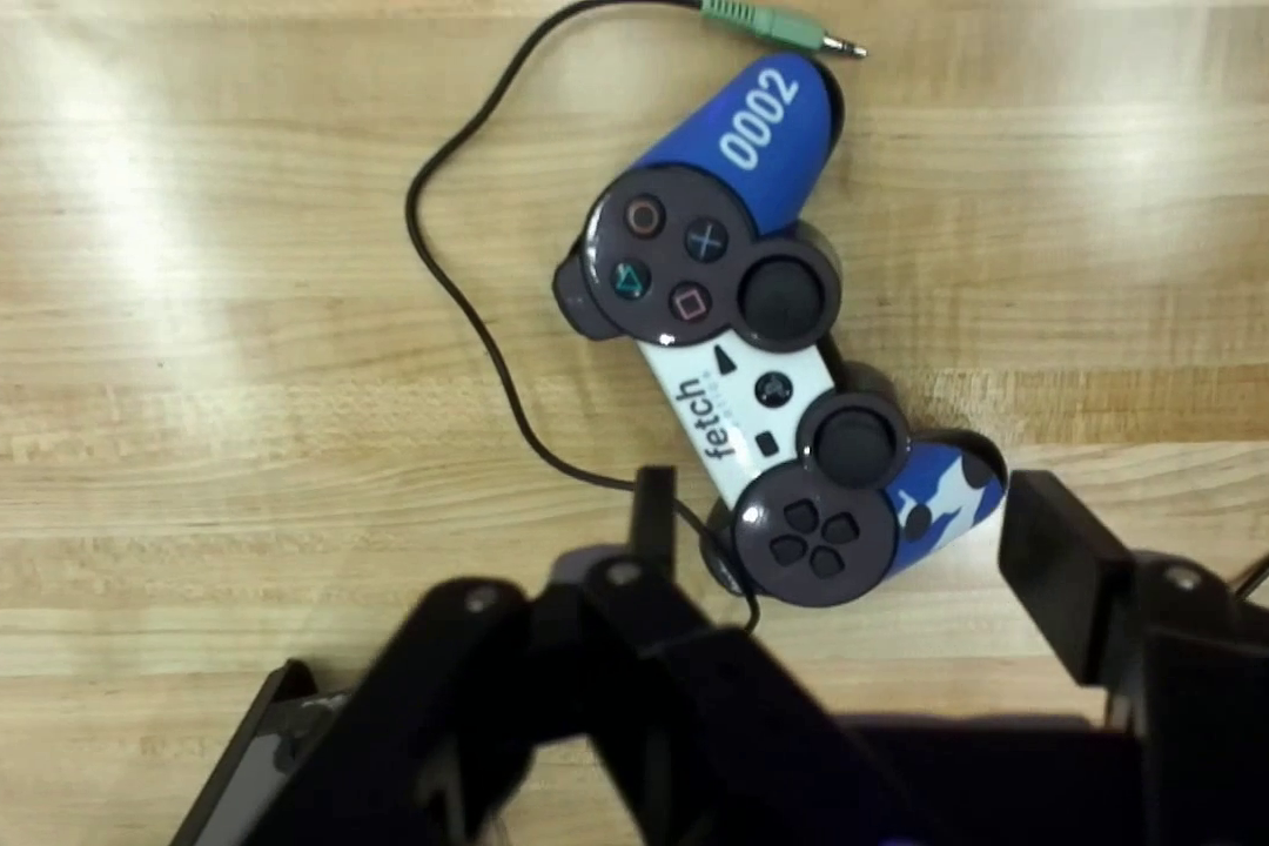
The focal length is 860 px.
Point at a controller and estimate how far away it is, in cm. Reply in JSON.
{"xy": [697, 272], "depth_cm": 22.5}
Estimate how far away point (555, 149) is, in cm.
26.1
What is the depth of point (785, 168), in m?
0.224
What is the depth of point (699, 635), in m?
0.100
